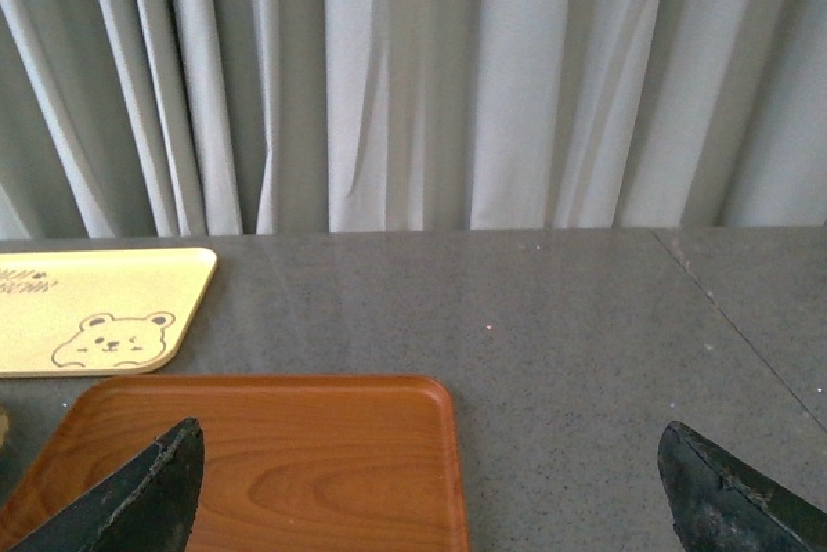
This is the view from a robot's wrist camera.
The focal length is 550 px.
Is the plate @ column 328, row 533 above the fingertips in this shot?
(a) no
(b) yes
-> a
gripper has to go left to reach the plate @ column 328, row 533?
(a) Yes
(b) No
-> a
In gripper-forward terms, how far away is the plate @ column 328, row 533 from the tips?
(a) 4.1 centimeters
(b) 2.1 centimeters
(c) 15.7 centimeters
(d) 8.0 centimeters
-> c
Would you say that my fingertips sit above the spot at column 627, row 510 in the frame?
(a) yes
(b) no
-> a
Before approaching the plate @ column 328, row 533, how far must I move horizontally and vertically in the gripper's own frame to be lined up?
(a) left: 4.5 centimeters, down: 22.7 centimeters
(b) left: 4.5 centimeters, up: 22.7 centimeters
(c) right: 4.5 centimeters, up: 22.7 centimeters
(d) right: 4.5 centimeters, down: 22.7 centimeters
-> a
